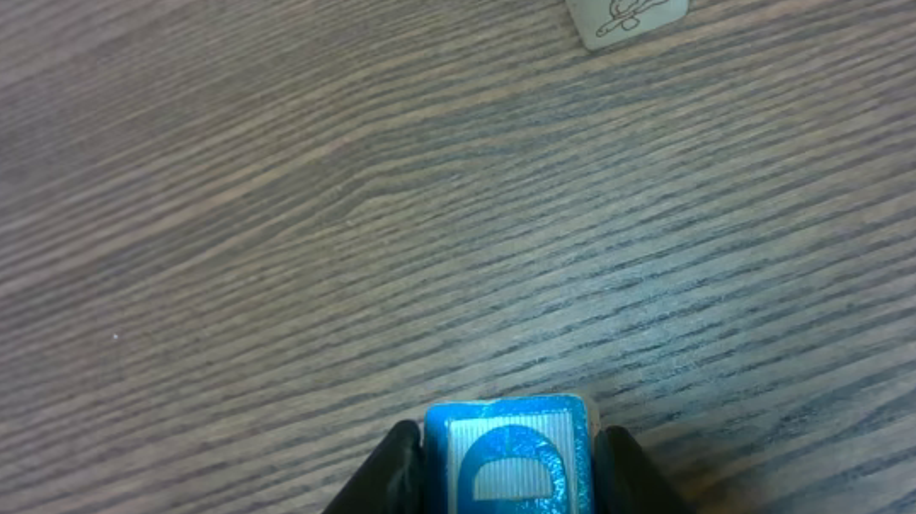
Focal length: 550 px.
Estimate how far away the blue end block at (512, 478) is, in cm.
8.5
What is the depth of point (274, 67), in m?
0.175
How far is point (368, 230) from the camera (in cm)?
15.0
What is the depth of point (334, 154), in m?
0.160
